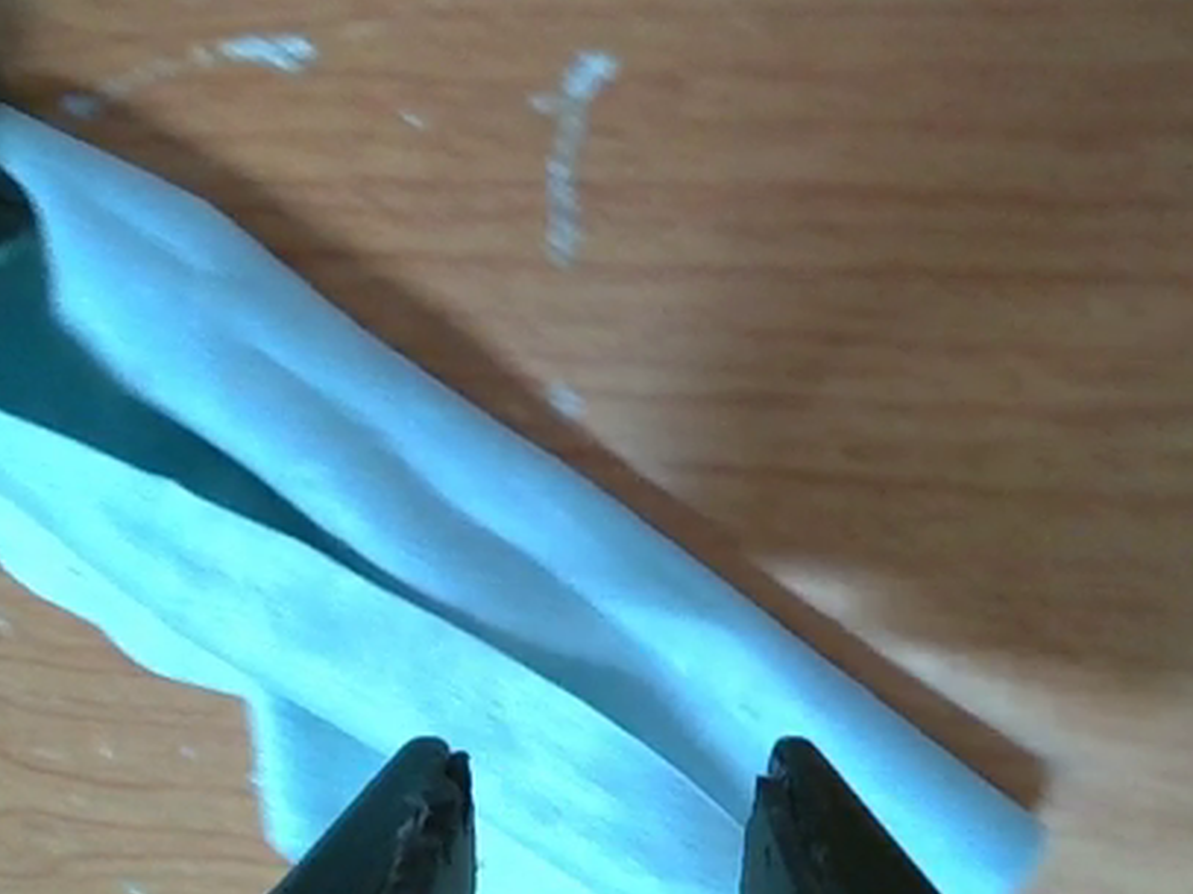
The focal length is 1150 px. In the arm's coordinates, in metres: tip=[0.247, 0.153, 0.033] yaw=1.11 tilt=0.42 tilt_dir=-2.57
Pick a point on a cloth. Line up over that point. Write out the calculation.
Cloth: pixel (417, 573)
Going straight down, the gripper lands at: (684, 664)
Gap right in the image ≈ -0.025 m
Gap up in the image ≈ 0.009 m
Image right, in the arm's axes = (cos(yaw), sin(yaw)) = (cos(1.11), sin(1.11)) = (0.445, 0.896)
Image up, in the arm's axes = (-sin(yaw), cos(yaw)) = (-0.896, 0.445)
Move = gap right * image right + gap up * image up = -0.025 * (0.445, 0.896) + 0.009 * (-0.896, 0.445) = (-0.019, -0.018) m
Target = tip + move = (0.247, 0.153) + (-0.019, -0.018) = (0.228, 0.135) m
Distance to move = sqrt((-0.019)^2 + (-0.018)^2) = 0.026 m
Lined up before moving (within 0.02 m)? 0.026 >= 0.02, so no
